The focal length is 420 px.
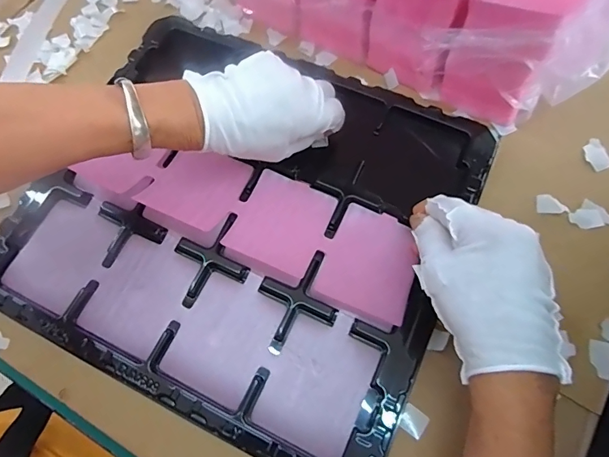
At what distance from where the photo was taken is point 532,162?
16.02 inches

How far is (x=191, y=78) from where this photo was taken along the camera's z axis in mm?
322

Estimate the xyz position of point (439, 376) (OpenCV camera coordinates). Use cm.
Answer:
(10.7, 11.7, 34.4)

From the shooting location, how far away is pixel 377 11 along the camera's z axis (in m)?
0.398

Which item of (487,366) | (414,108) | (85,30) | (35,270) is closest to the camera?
(487,366)

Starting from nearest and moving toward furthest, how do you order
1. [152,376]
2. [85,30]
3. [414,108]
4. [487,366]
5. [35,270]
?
[487,366] < [152,376] < [35,270] < [414,108] < [85,30]

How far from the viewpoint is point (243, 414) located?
31.3cm

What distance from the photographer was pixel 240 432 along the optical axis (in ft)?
1.002

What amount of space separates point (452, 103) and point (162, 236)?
1.010ft

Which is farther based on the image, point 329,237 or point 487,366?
point 329,237

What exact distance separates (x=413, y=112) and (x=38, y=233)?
364mm

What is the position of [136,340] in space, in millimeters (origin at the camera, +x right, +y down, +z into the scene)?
(-136, 91, 337)

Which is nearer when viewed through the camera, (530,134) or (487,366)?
(487,366)

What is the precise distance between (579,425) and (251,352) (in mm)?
247

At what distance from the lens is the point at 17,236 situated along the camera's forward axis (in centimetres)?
36.3

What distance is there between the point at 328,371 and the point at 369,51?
1.019ft

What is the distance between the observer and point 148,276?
0.358 m

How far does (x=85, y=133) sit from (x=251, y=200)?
142mm

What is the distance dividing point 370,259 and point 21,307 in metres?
0.294

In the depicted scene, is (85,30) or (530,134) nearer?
(530,134)

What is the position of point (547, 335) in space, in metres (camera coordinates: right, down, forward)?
(0.144, 0.064, 0.261)

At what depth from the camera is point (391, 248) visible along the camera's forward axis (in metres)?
0.362

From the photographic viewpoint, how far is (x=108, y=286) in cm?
35.4
